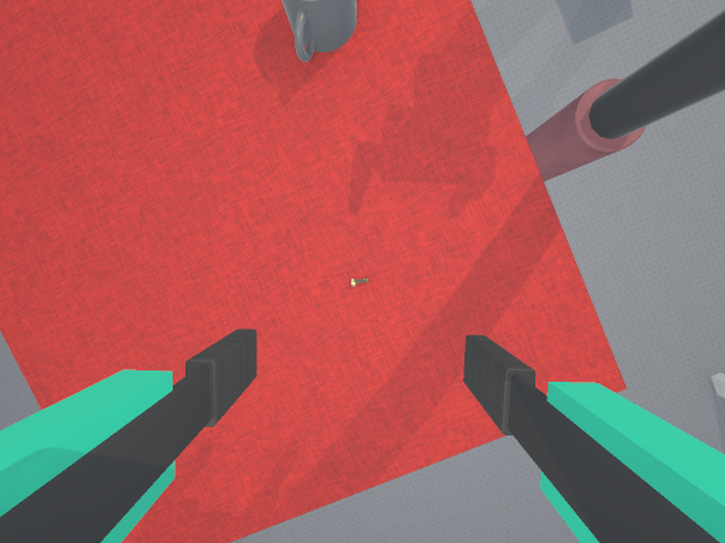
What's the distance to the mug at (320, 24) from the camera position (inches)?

13.0

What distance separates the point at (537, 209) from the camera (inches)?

15.0

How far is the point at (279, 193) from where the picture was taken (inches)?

15.5

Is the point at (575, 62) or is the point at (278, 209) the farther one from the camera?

point at (575, 62)

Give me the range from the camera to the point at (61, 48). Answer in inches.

15.3

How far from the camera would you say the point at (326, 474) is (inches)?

16.5

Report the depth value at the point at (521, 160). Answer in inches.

14.9

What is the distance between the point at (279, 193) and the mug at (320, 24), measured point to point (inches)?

8.1

